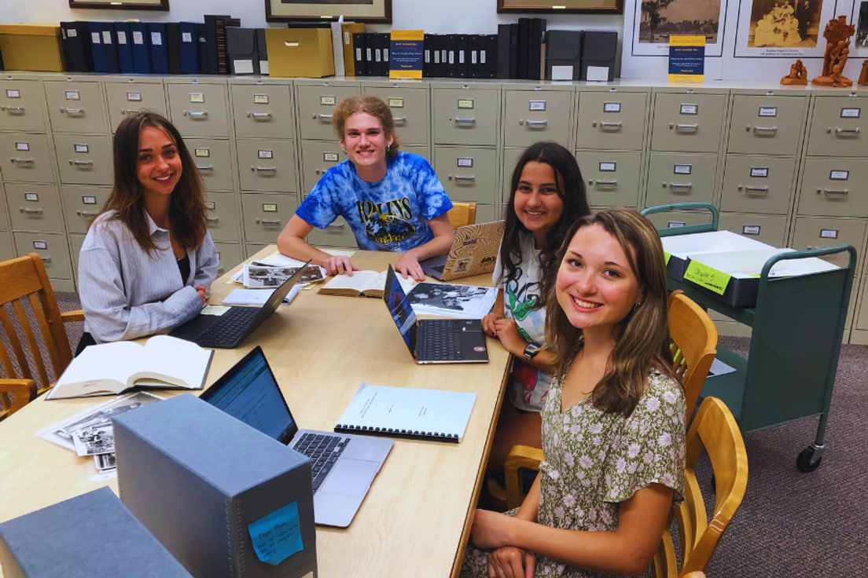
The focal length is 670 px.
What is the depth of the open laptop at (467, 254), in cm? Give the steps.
Edge pixels: (420, 262), (499, 247)
Physical size ≈ 27.5 cm
Apparent size = √((499 - 420)² + (262 - 247)²) = 80 px
Distance = focal length · physical size / apparent size = 670 · 27.5 / 80 = 230.3 cm
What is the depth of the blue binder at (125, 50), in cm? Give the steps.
Edge pixels: (122, 21), (127, 73)
Physical size ≈ 31.9 cm
Apparent size = √((127 - 122)² + (73 - 21)²) = 52 px
Distance = focal length · physical size / apparent size = 670 · 31.9 / 52 = 411.0 cm
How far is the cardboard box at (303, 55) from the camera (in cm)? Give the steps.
Edge pixels: (267, 52), (332, 52)
Physical size ≈ 37.3 cm
Apparent size = 332 - 267 = 65 px
Distance = focal length · physical size / apparent size = 670 · 37.3 / 65 = 384.5 cm
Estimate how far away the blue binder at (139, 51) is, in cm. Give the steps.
Edge pixels: (138, 22), (143, 73)
Physical size ≈ 31.8 cm
Apparent size = √((143 - 138)² + (73 - 22)²) = 51 px
Distance = focal length · physical size / apparent size = 670 · 31.8 / 51 = 417.8 cm
